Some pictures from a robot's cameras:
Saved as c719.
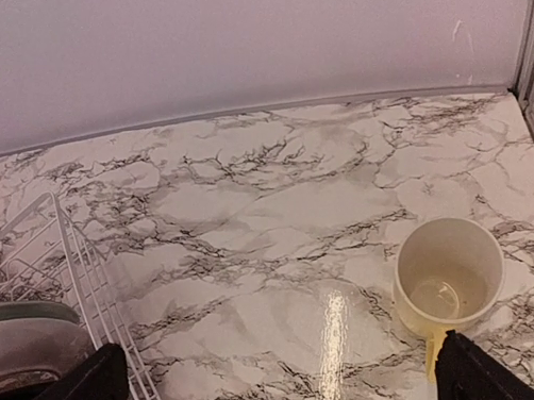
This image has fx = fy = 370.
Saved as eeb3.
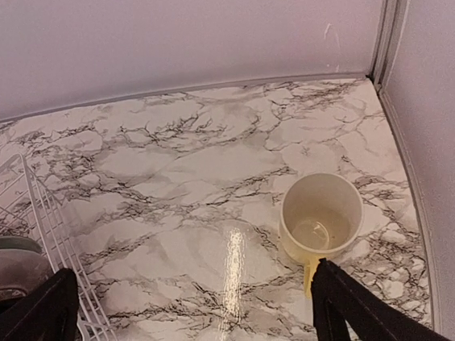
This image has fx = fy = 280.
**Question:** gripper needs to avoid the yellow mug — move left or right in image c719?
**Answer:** left

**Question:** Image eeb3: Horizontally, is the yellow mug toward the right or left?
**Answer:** right

